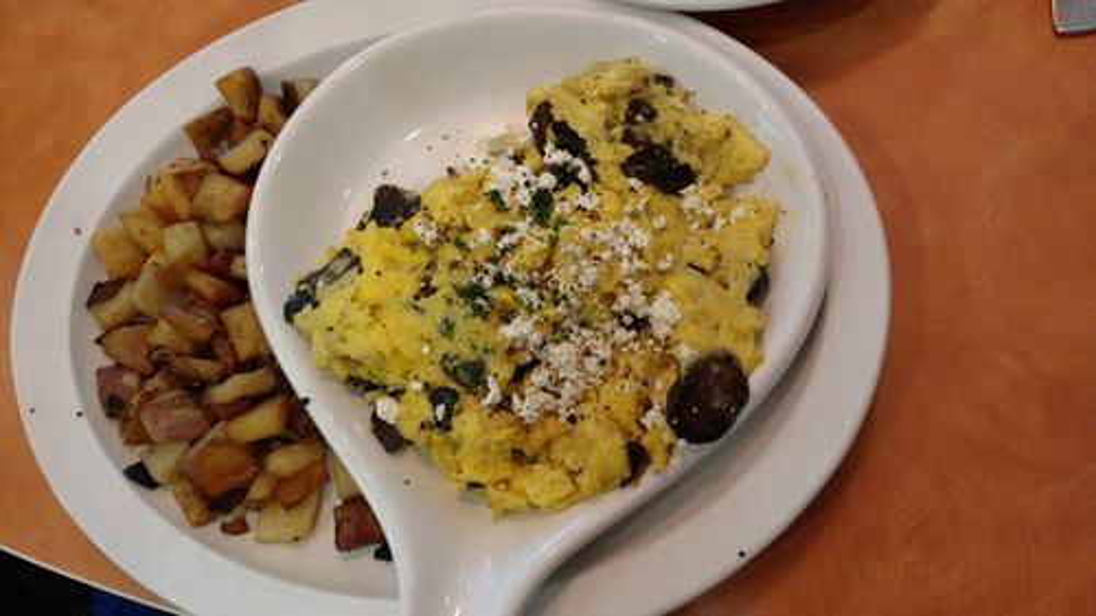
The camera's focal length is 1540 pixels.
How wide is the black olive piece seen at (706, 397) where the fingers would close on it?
3.0 cm
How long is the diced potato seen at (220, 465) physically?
2.9 cm
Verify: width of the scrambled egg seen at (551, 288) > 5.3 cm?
yes
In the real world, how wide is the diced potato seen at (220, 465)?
1.9 cm
